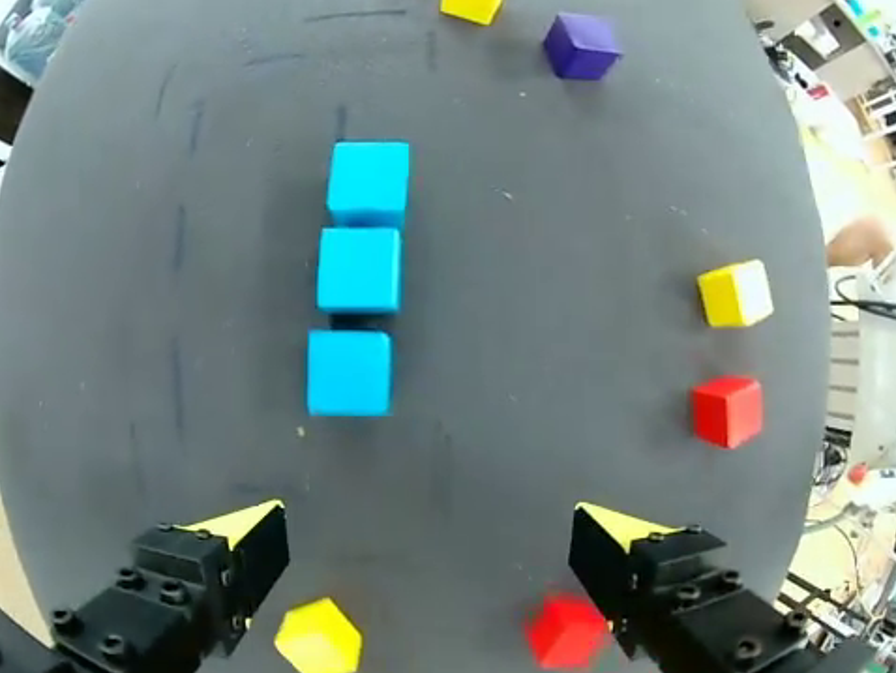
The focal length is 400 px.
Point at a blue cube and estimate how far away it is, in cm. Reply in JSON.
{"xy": [347, 360], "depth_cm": 14.3}
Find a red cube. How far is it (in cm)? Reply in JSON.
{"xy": [728, 403], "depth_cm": 15.7}
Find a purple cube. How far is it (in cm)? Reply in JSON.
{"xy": [582, 45], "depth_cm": 14.1}
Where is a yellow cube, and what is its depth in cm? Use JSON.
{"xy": [319, 638], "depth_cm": 14.9}
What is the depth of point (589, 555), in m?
0.094
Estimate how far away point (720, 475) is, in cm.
19.1
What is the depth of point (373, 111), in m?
0.167
